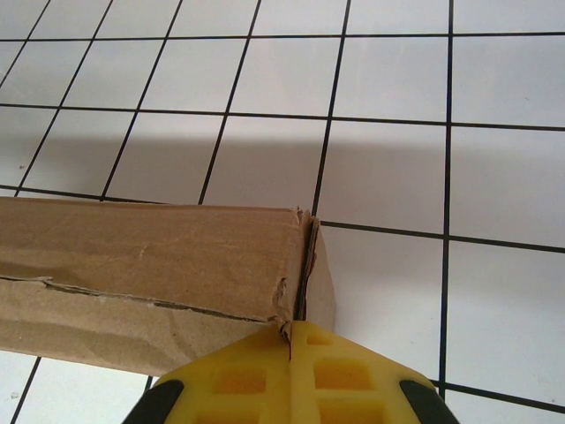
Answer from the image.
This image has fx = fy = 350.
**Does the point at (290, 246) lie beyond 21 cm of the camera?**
Nope.

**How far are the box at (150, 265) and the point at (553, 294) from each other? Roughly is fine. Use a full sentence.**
The segment joining the box at (150, 265) and the point at (553, 294) has a length of 25 cm.

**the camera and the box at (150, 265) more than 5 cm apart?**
Yep.

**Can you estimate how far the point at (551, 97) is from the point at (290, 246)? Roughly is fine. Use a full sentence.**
The distance separating the point at (290, 246) and the point at (551, 97) is roughly 30 cm.

